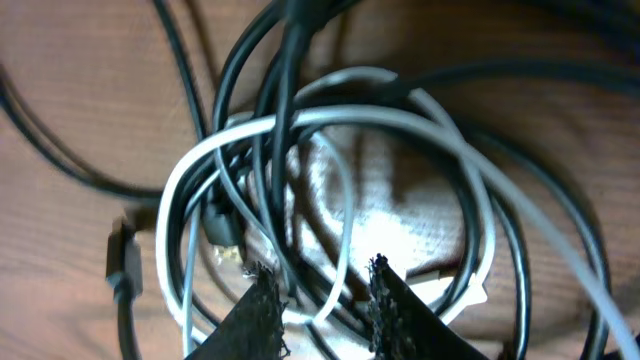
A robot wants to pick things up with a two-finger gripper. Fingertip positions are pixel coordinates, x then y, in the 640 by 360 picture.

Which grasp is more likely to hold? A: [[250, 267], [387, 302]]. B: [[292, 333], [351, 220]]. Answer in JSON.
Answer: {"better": "A", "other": "slips"}

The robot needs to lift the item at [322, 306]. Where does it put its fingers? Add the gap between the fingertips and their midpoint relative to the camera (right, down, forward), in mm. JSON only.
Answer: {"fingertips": [[265, 259], [369, 292]], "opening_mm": 44, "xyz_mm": [0, 39, 131]}

